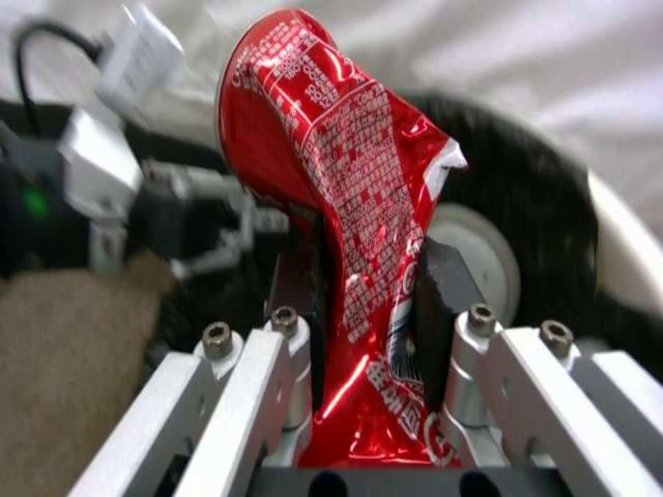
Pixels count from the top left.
Compared with pixel x=582, y=134, is pixel x=90, y=252 closer to the camera?
Yes

Pixel x=441, y=152 and pixel x=617, y=33: which is further from the camera?
pixel x=617, y=33

Out of pixel x=549, y=25 and pixel x=295, y=295, which is closer in?
pixel x=295, y=295

Pixel x=140, y=243 — depth in inches?
6.4

Between pixel x=549, y=25 and pixel x=90, y=252, how far is it in inches?
9.8

